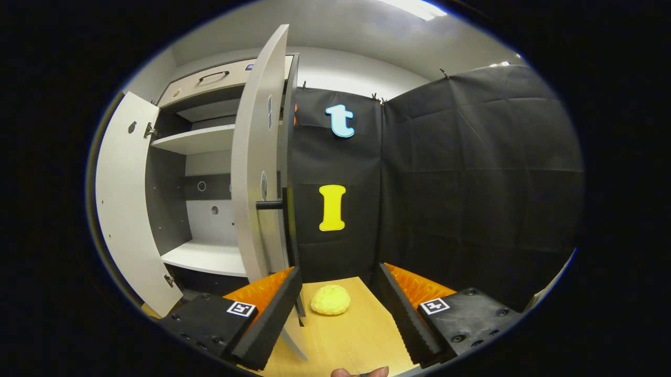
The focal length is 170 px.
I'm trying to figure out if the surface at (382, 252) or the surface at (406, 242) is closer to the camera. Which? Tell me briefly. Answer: the surface at (406, 242)
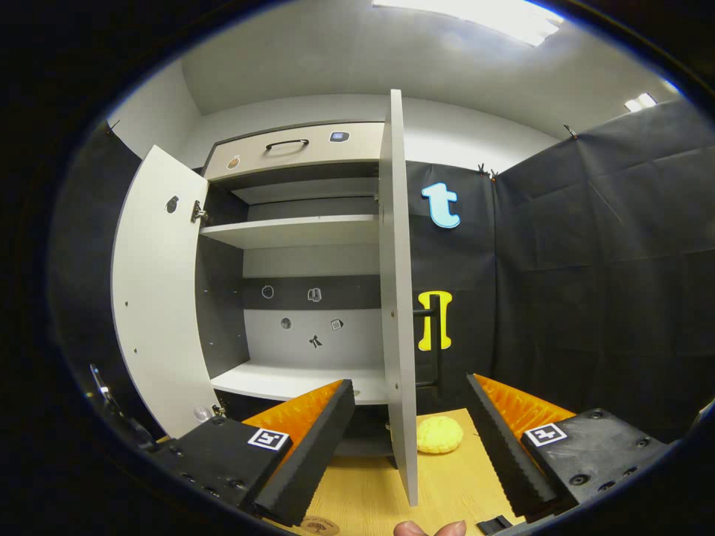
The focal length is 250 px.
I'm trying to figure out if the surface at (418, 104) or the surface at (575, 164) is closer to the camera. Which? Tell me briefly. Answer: the surface at (575, 164)
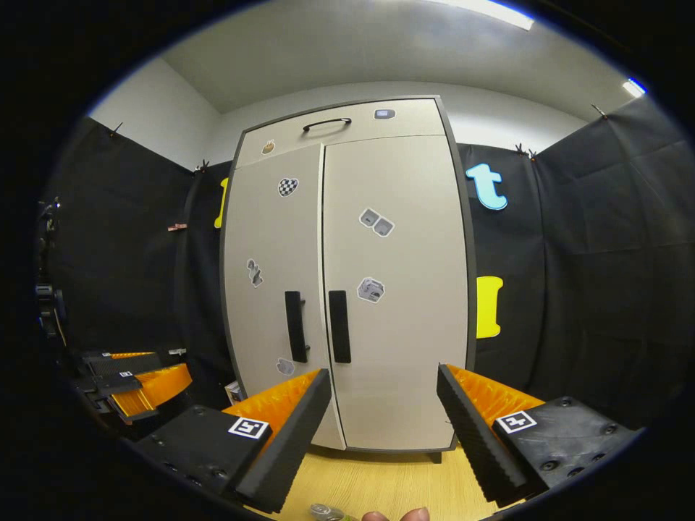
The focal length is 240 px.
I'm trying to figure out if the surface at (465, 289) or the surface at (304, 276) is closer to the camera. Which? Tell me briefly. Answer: the surface at (465, 289)
